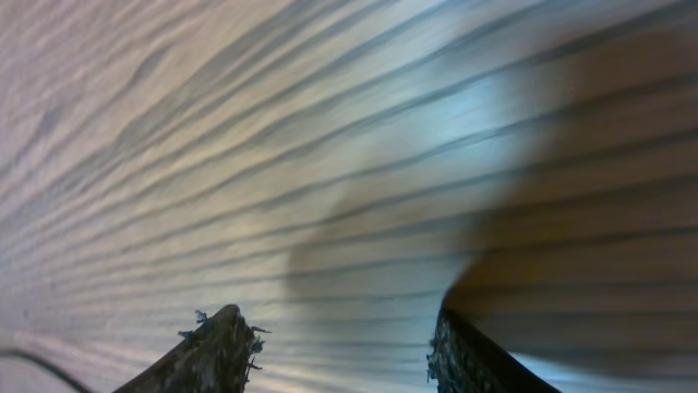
Q1. How far away does the spot at pixel (x=265, y=92) sit from the point where this was shot?
Options: 0.462 m | 0.213 m | 0.045 m | 0.098 m
A1. 0.098 m

Q2. Who's farther from the camera here, the spot at pixel (x=122, y=369) or the spot at pixel (x=525, y=38)?
Options: the spot at pixel (x=122, y=369) | the spot at pixel (x=525, y=38)
A2. the spot at pixel (x=122, y=369)

Q3. Tell me the distance from the camera to the spot at pixel (x=696, y=217).
Options: 0.065 m | 0.107 m
A3. 0.065 m

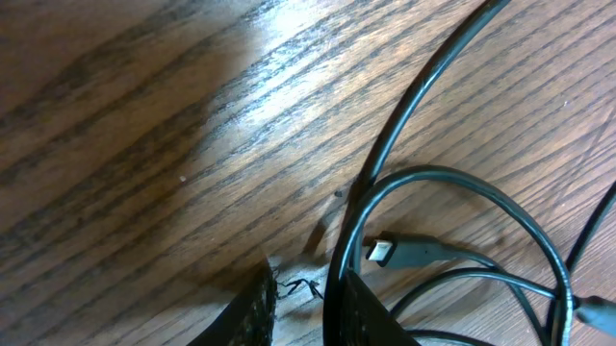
Q4. How far away does the spot at pixel (x=411, y=189) sit from the point where this was shot?
Options: 0.033 m | 0.189 m | 0.059 m | 0.106 m
A4. 0.106 m

Q5. Who's farther from the camera here, the spot at pixel (x=59, y=212) or the spot at pixel (x=169, y=317)?
Options: the spot at pixel (x=169, y=317) | the spot at pixel (x=59, y=212)
A5. the spot at pixel (x=169, y=317)

Q6. Tell me the distance from the camera to the spot at pixel (x=165, y=48).
Options: 0.063 m | 0.176 m | 0.106 m
A6. 0.063 m

